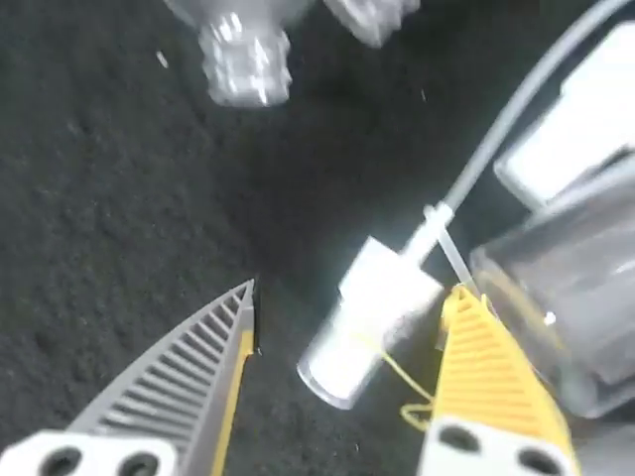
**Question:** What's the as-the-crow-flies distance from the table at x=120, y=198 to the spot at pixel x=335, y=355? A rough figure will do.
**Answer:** ~86mm.

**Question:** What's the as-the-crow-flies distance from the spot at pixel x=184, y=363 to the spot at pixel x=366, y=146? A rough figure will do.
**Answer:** ~80mm.

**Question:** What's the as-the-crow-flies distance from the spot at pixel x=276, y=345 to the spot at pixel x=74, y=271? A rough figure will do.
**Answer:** ~73mm.

